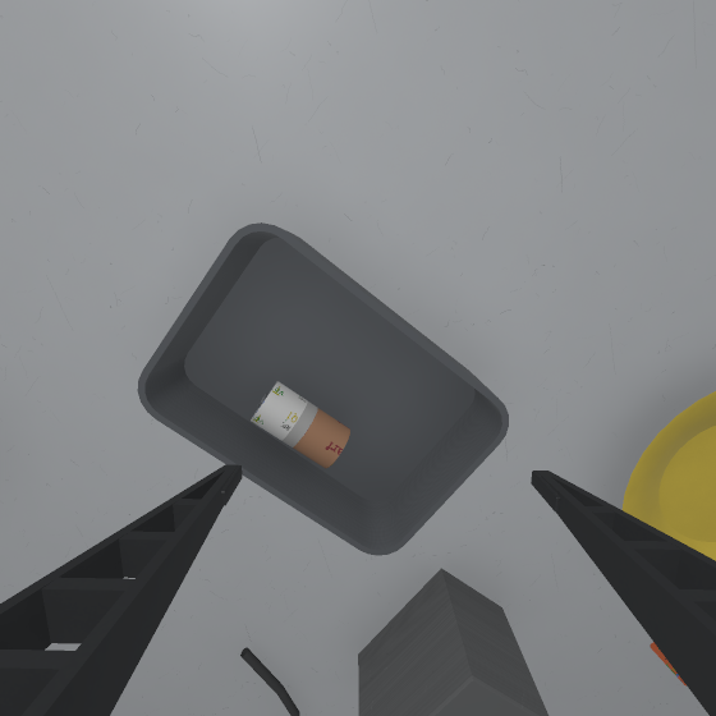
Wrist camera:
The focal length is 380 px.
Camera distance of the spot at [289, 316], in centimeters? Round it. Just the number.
21
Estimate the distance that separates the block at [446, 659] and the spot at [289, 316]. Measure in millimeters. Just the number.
208
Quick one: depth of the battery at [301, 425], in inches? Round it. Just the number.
8
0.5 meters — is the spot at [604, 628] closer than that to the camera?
yep
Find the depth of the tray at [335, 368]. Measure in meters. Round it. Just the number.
0.22
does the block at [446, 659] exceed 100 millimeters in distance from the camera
yep
